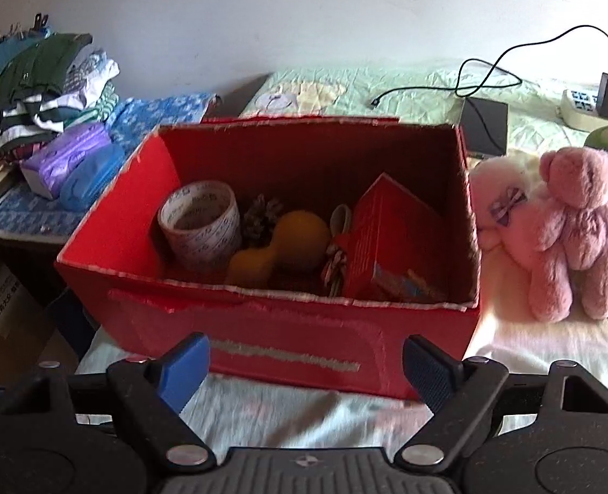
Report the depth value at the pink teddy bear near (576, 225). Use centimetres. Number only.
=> 28.5
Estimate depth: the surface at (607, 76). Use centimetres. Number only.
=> 43.2
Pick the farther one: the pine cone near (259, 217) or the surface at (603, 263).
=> pine cone near (259, 217)
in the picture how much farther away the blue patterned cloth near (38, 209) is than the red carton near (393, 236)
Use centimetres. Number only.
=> 27.0
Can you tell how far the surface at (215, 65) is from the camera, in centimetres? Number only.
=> 78.2
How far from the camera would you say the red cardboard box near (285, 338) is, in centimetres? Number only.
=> 24.4
